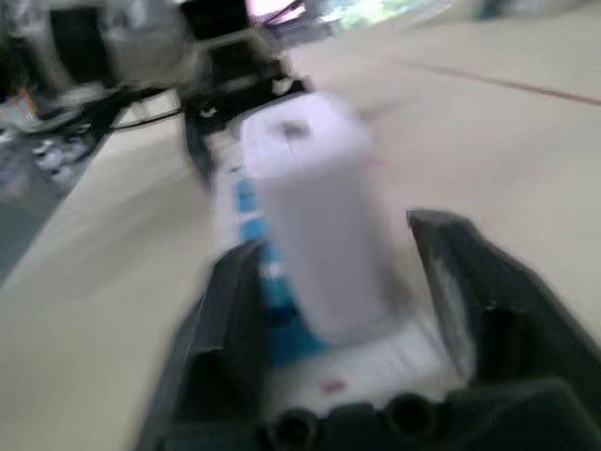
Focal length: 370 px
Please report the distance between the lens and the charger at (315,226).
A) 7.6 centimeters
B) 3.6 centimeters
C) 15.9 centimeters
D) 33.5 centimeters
A) 7.6 centimeters
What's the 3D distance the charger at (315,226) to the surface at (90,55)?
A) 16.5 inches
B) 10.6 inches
B) 10.6 inches
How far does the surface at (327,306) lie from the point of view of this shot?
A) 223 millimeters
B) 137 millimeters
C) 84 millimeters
C) 84 millimeters
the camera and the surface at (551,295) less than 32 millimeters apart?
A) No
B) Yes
A) No
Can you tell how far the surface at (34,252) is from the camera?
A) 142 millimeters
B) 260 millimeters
B) 260 millimeters
